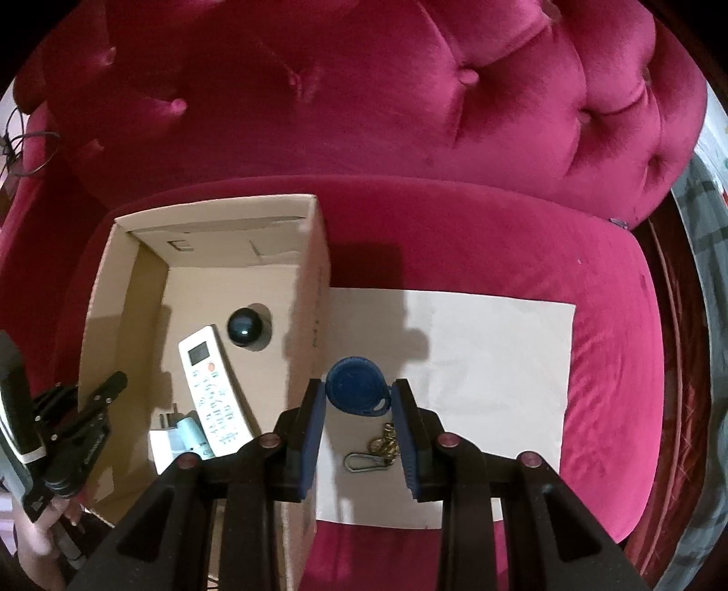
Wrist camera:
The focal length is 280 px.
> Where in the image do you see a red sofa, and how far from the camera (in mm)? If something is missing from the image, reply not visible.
455,237, 300 mm
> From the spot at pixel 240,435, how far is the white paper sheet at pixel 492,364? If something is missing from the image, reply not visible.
About 252 mm
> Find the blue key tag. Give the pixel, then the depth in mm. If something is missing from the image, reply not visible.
357,391, 122 mm
